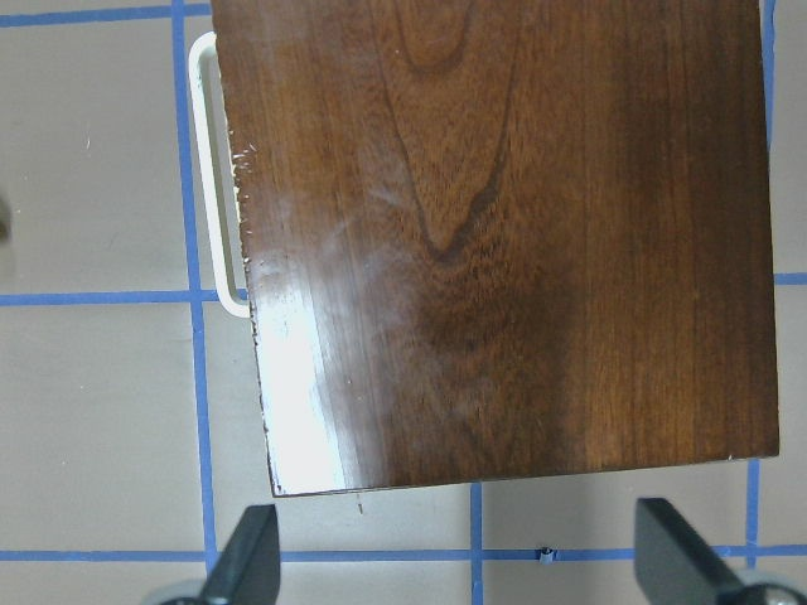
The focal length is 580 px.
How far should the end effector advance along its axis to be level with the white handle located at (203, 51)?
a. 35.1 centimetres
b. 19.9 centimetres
b
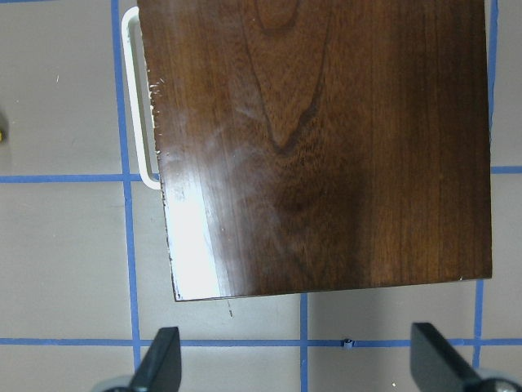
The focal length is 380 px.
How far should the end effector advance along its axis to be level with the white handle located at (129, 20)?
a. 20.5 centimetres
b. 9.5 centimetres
a
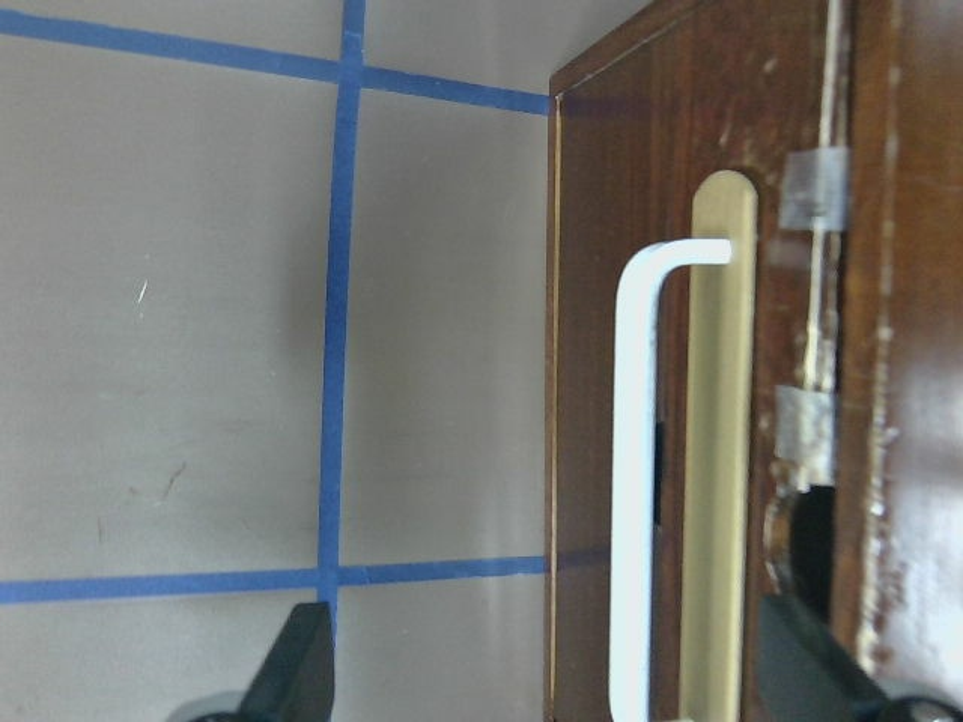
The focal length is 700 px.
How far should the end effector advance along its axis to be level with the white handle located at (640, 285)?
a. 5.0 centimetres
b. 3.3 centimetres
a
